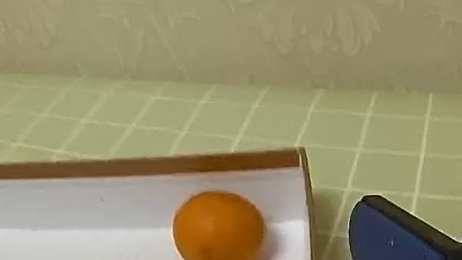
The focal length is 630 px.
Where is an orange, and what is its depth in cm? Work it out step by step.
Pixel: (218, 229)
Endpoints: (173, 233), (264, 233)
Size in pixels = 264 - 173 = 91 px
Physical size: about 4.1 cm
Distance = focal length * physical size / size in pixels = 630 * 4.1 / 91 = 28.4 cm
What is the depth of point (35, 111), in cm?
46.8
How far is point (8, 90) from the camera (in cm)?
51.0
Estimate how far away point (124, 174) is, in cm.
31.6
